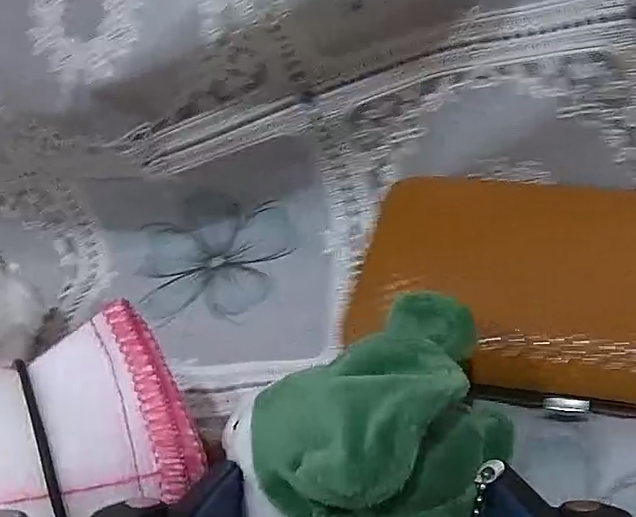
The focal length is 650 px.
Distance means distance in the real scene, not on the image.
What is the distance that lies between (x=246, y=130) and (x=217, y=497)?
148 mm

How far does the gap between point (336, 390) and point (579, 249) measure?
0.111 meters

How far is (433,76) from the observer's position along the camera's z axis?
22.0cm

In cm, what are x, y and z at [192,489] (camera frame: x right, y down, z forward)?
(-2.6, 4.6, 12.3)

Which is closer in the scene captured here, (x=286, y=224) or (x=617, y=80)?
(x=617, y=80)

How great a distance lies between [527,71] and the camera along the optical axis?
202 millimetres

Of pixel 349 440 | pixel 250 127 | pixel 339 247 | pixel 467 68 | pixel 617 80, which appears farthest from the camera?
pixel 339 247

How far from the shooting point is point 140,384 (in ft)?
0.474

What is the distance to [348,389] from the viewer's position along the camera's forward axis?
0.127 metres

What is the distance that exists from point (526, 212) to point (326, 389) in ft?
0.384

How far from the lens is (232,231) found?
10.78 inches

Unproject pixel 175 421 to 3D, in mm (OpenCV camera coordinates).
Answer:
(-33, 37, 143)

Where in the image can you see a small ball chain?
(477, 500)

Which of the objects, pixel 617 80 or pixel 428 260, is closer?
pixel 617 80

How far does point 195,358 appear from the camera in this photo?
236 millimetres

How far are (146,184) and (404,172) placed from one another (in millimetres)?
104

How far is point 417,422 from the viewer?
4.76 inches

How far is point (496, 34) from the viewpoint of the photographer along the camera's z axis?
0.659 ft

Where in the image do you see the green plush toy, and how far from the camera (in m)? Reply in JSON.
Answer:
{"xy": [384, 441], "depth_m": 0.119}
